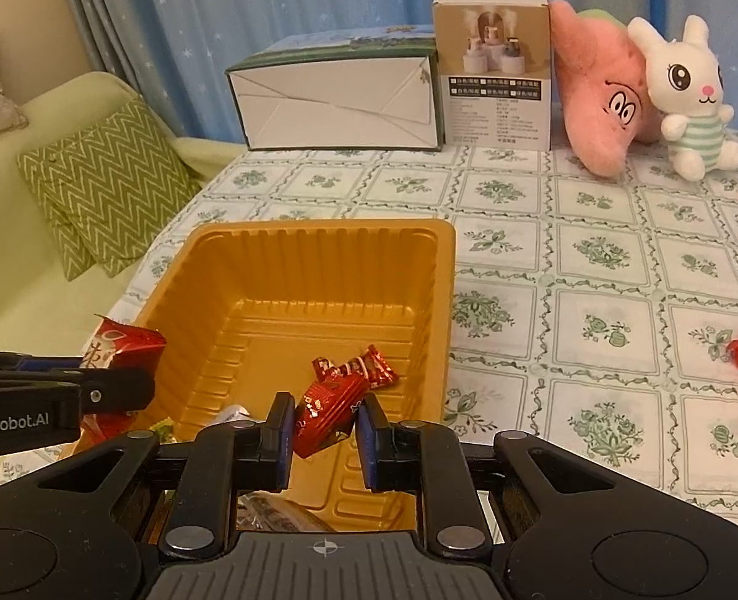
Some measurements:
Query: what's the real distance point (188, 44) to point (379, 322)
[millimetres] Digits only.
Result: 1141
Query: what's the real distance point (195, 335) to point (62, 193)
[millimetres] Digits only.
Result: 941
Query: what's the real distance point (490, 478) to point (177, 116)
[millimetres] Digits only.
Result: 1475
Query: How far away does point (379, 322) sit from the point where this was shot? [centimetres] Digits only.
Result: 36.1
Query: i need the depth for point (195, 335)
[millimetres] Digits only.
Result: 348
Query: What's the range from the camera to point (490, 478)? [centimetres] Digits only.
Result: 8.8
